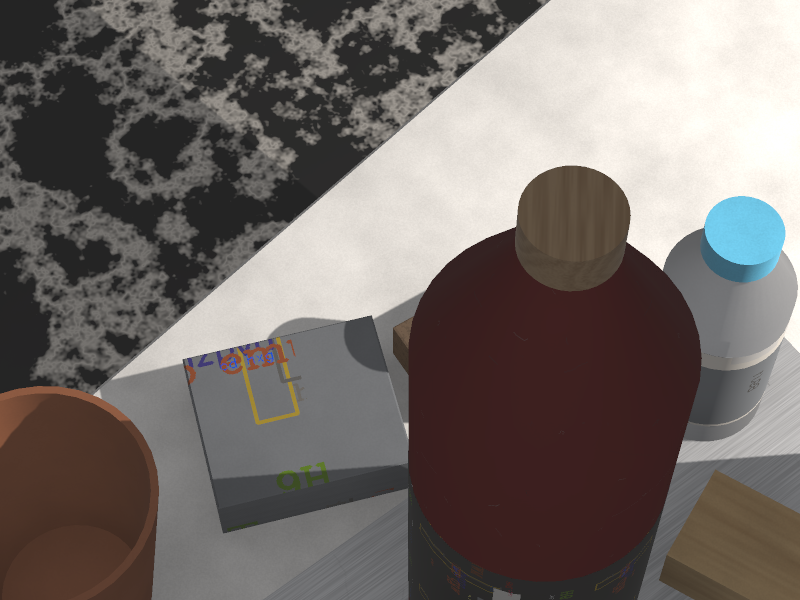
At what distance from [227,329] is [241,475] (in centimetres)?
8.7

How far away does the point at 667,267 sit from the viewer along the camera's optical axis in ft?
2.52

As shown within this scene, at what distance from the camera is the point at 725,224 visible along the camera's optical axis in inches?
28.90

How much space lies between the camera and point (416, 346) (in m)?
0.59

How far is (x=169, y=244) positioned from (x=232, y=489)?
93.6 centimetres

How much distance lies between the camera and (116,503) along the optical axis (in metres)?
0.79

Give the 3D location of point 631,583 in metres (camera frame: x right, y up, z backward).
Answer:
(0.080, -0.098, -0.680)

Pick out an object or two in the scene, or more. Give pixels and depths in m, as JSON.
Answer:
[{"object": "box", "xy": [298, 423], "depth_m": 0.808}]

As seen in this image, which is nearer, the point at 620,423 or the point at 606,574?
the point at 620,423

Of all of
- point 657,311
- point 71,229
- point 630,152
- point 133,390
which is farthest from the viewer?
point 71,229

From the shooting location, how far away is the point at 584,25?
94.0cm

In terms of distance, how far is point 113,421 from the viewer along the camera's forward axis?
0.73 metres

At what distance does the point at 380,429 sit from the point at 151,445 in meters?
0.10

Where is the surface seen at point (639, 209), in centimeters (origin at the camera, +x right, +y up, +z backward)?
(10.8, 4.1, -88.9)

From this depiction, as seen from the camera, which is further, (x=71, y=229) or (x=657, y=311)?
(x=71, y=229)

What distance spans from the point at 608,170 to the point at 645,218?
3.0cm

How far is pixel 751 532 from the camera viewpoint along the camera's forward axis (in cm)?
78.2

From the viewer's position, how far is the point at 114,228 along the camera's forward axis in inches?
67.69
